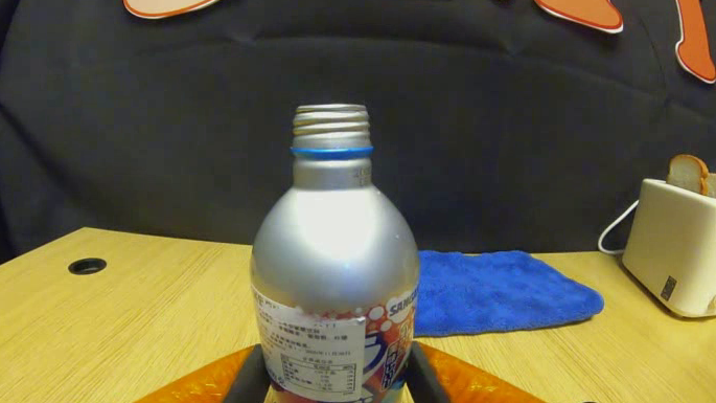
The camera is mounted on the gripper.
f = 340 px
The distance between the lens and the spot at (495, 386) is 9.7 cm.
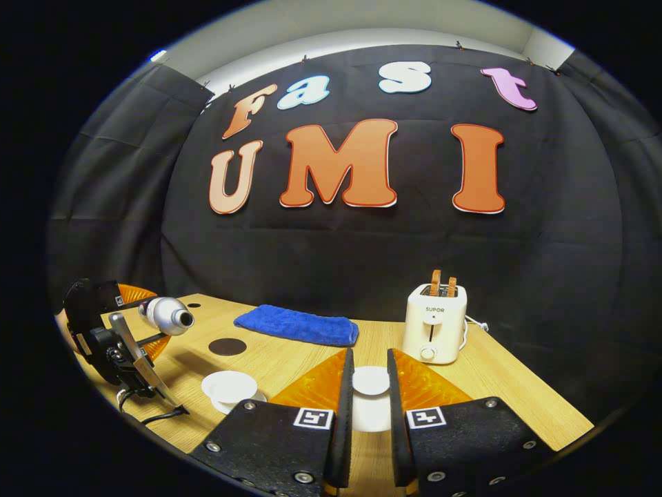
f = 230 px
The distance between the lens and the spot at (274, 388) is 30.9 cm.
